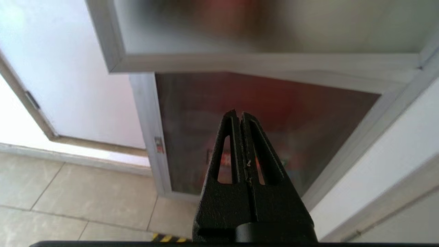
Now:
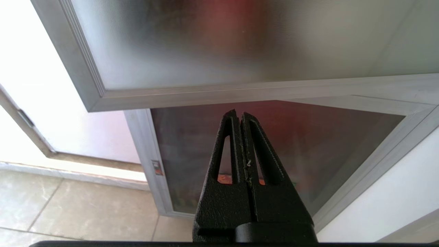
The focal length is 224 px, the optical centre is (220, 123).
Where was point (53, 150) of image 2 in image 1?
[56, 133]
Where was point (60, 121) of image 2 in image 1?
[65, 104]
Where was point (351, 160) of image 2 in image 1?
[336, 137]
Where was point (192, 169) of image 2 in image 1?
[192, 146]
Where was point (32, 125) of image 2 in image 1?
[38, 107]
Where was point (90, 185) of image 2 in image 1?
[91, 169]
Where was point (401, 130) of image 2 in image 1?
[379, 108]
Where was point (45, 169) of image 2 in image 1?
[47, 152]
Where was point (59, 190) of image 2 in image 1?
[60, 173]
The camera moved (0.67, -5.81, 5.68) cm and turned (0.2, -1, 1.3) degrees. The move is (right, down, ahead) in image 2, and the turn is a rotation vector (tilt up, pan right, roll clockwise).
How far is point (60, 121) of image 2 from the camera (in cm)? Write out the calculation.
Same point in image 1: (65, 104)
Lens distortion: small
With the camera's turn undone = (65, 104) rotated by (-0.2, 1, -1.3) degrees = (70, 108)
Shift in y = 108 − 121 = -13 px
Pixels from centre = 108 − 123 = -15 px
Depth = (focal length × move down − pixels from centre × move ahead) / shift = (224 × (-5.81) − (-15) × 5.68) / (-13) = (-1301.44 − (-85.2)) / (-13) = -1216.24 / (-13) = 93.6 cm
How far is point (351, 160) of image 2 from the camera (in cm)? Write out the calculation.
Same point in image 1: (336, 137)
Lens distortion: small
With the camera's turn undone = (336, 137) rotated by (-0.2, 1, -1.3) degrees = (341, 135)
Shift in y = 135 − 160 = -25 px
Pixels from centre = 135 − 123 = 12 px
Depth = (focal length × move down − pixels from centre × move ahead) / shift = (224 × (-5.81) − 12 × 5.68) / (-25) = (-1301.44 − 68.16) / (-25) = -1369.6 / (-25) = 54.8 cm
